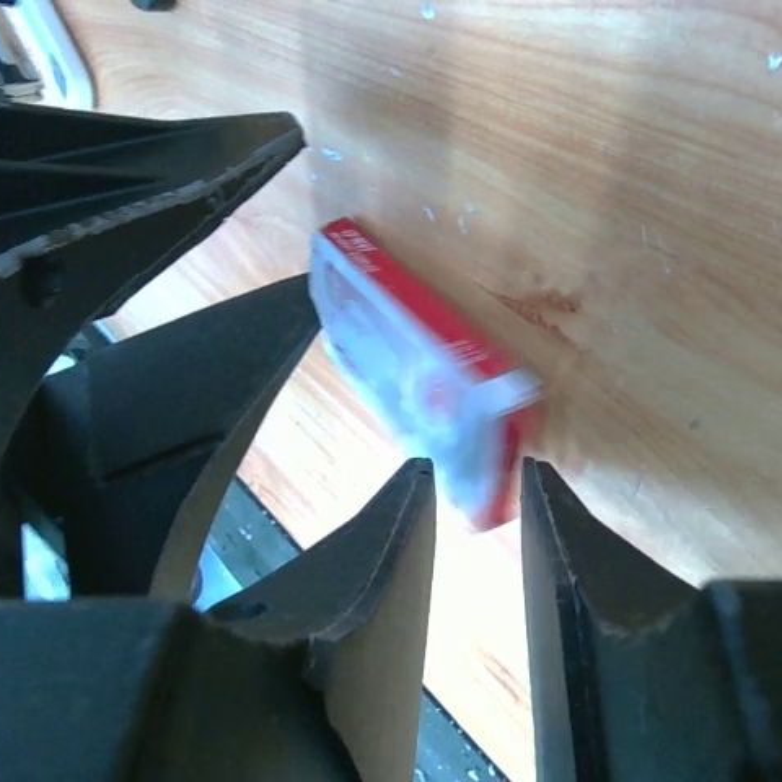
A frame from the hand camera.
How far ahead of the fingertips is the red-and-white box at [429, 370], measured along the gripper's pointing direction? 20 mm
